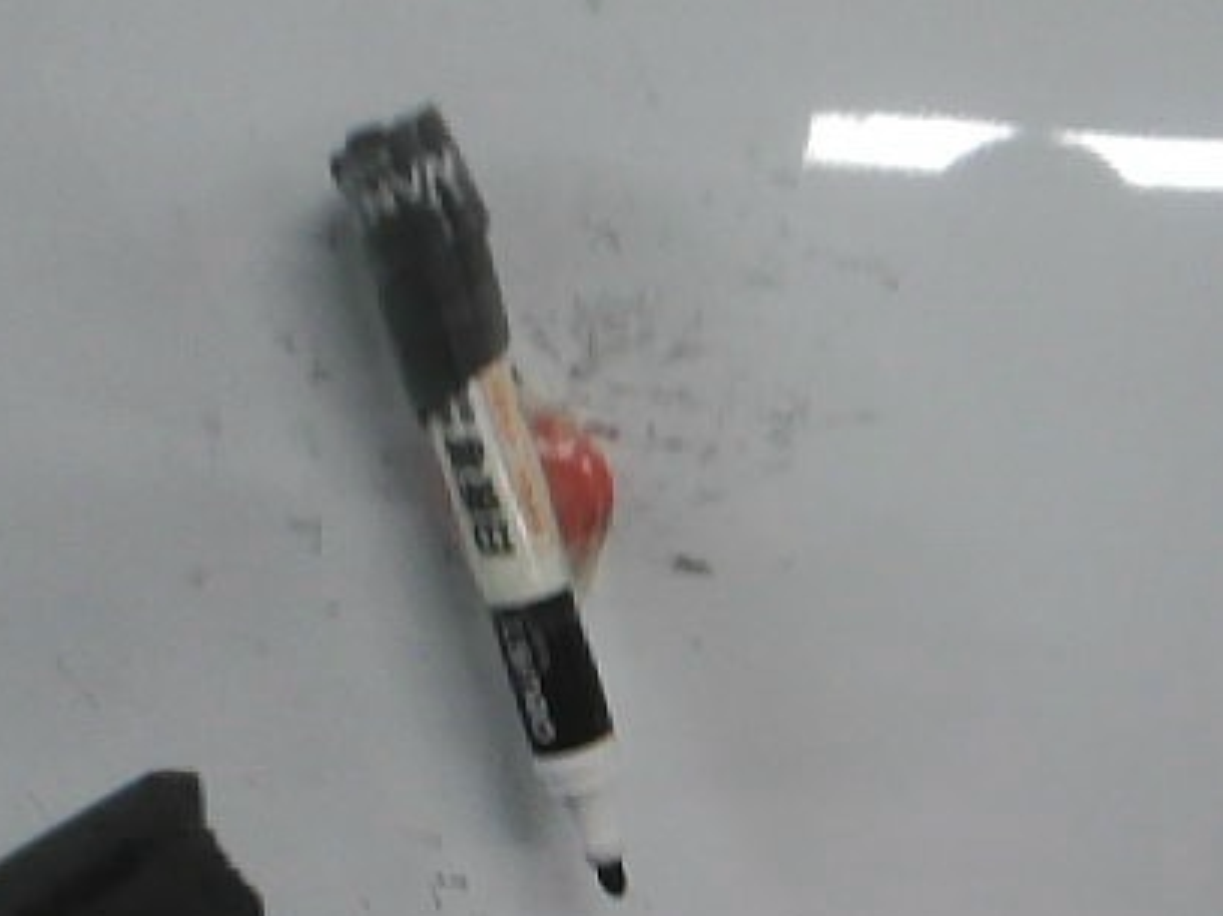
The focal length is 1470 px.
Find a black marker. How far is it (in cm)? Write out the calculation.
Location: (401, 172)
Edge pixels: (387, 127), (611, 790)
Size in the image = √((611 − 387)² + (790 − 127)²) = 700 px
Physical size ≈ 11.3 cm
Depth = focal length × physical size ÷ size in the image = 1470 × 11.3 ÷ 700 = 23.7 cm
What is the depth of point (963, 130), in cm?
25.3
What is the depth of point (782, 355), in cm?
26.0
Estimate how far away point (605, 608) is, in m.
0.269
